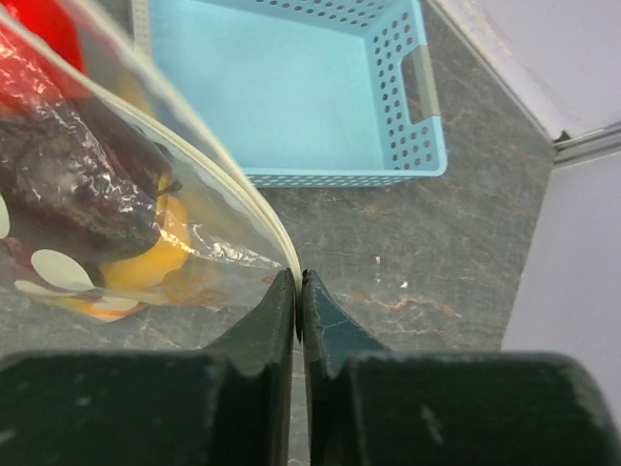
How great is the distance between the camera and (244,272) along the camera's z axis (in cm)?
15.4

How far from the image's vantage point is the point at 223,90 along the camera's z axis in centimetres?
39.9

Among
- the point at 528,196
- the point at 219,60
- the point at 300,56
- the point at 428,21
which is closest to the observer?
the point at 219,60

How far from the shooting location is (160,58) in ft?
1.220

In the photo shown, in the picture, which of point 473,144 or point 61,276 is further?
point 473,144

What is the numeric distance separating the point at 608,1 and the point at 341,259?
49.3cm

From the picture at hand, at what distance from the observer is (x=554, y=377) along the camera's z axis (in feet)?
0.110

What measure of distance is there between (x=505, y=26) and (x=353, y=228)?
425mm

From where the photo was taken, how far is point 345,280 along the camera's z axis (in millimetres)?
442

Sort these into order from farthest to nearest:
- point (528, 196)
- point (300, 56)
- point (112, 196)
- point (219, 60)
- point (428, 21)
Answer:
1. point (528, 196)
2. point (428, 21)
3. point (300, 56)
4. point (219, 60)
5. point (112, 196)

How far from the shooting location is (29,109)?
147 millimetres

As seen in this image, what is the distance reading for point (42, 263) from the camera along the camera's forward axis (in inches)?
6.59

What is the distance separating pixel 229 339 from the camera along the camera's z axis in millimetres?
85

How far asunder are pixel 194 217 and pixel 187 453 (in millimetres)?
130

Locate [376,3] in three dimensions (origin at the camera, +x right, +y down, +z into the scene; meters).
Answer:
(0.072, -0.251, 0.444)

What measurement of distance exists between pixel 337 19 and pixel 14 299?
1.368 feet

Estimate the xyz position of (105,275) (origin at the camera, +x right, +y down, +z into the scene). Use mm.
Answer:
(-85, 17, 167)

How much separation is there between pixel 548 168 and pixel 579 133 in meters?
0.098

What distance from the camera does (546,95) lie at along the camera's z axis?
67.3 cm

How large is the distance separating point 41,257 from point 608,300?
1.969 ft

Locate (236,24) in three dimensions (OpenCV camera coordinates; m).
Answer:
(-0.077, -0.215, 0.417)

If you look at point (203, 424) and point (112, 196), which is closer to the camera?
point (203, 424)

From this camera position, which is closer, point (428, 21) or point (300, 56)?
point (300, 56)
